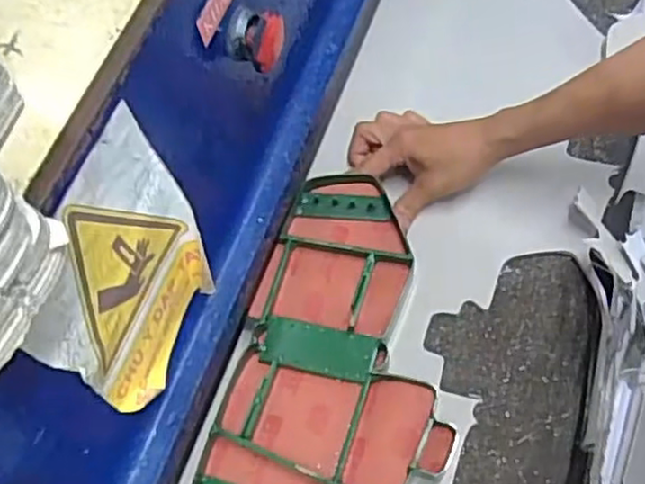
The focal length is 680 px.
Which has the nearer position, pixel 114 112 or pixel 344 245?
pixel 114 112

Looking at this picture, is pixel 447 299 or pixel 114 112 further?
pixel 447 299

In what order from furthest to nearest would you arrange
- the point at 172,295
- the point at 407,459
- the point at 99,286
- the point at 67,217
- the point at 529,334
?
the point at 529,334 → the point at 407,459 → the point at 172,295 → the point at 99,286 → the point at 67,217

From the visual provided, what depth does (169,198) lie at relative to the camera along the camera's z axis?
0.428m

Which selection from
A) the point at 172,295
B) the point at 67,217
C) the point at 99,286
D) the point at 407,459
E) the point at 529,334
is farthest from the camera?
the point at 529,334

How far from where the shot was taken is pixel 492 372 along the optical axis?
573 millimetres

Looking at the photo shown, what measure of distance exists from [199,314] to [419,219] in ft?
0.759

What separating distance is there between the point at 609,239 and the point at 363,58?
0.300 m

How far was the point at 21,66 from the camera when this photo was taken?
38.4 centimetres

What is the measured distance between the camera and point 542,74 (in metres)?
0.720

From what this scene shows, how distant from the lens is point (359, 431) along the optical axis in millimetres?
545

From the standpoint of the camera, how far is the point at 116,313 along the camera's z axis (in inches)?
16.12

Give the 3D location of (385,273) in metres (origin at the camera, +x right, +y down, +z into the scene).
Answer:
(0.058, 0.029, 0.608)

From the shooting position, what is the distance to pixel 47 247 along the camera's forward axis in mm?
302

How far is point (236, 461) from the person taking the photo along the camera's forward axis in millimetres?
539

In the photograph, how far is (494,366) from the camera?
575mm

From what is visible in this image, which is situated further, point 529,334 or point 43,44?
point 529,334

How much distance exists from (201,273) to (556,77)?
1.488 feet

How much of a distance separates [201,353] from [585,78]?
14.23 inches

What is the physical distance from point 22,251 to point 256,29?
238mm

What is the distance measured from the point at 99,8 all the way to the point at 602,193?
1.502ft

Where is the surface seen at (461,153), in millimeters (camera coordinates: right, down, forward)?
(123, -77, 590)

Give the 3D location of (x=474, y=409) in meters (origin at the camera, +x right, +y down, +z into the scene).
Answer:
(0.128, 0.141, 0.555)
